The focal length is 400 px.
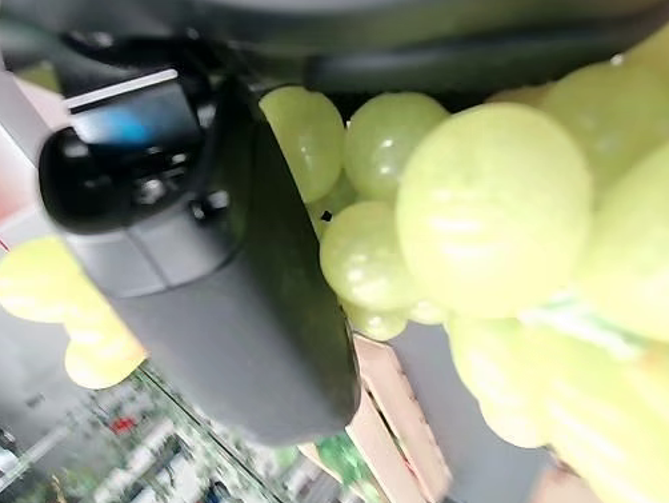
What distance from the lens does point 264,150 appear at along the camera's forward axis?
0.065 metres

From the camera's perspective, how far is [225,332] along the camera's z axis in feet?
0.217

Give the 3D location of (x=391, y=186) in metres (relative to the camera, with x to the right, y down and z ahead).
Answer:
(0.011, -0.013, 0.081)

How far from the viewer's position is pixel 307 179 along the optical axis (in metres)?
0.089

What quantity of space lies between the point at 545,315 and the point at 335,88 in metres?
0.051

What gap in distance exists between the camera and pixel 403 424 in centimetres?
65.5

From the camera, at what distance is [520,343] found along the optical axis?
72 millimetres

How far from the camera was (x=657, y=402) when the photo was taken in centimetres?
5.8

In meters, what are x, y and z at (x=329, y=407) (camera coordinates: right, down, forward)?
(-0.001, 0.036, 0.094)

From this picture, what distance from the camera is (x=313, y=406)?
8.9 cm

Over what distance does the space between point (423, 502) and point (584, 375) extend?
0.794m

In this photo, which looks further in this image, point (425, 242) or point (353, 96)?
point (353, 96)

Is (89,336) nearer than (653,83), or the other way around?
(653,83)

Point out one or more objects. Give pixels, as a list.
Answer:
- grapes (507, 219)

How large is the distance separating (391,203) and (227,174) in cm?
3.8

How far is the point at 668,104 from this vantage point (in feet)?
0.196

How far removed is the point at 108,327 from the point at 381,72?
7.5 centimetres
